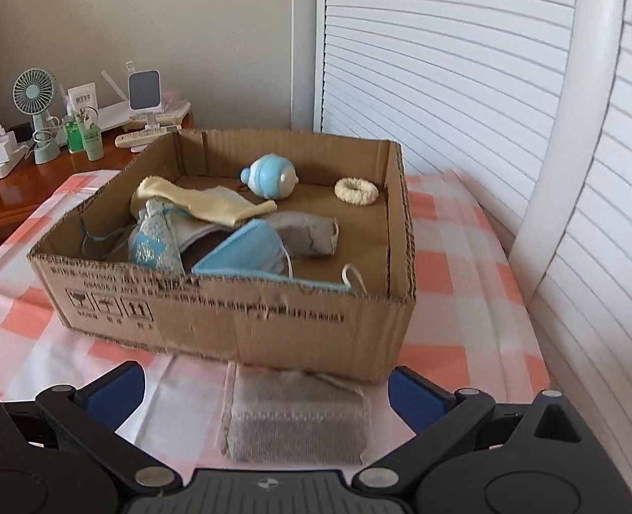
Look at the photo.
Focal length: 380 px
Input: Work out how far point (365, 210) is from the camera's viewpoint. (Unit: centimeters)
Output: 37.0
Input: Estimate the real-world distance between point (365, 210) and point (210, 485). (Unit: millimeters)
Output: 333
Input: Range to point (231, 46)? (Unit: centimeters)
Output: 82.0
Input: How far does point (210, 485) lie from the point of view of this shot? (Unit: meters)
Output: 0.055
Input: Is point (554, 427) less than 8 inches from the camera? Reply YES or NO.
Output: YES
